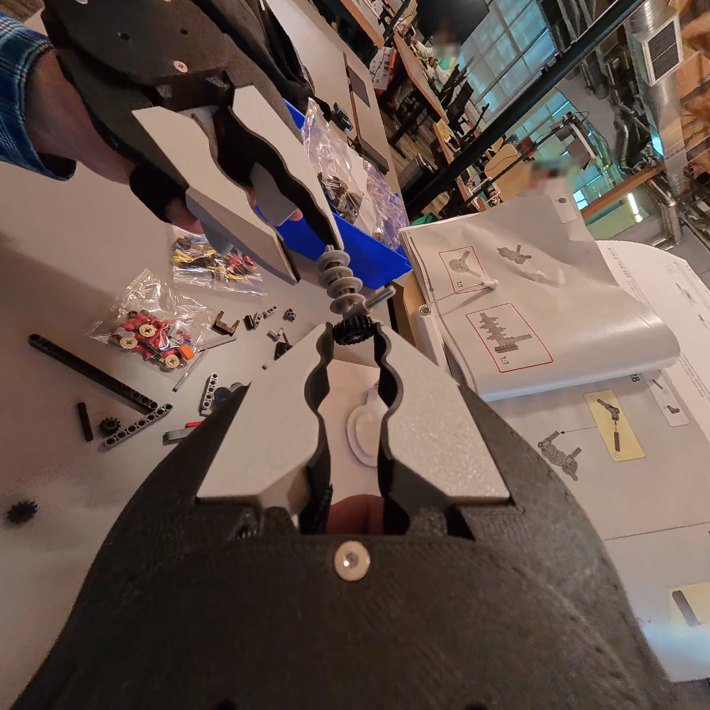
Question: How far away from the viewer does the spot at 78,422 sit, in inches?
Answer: 9.2 in

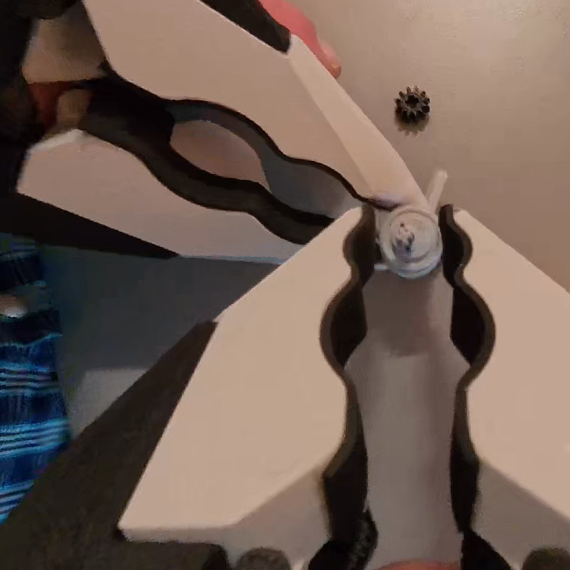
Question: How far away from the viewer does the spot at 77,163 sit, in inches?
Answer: 6.0 in

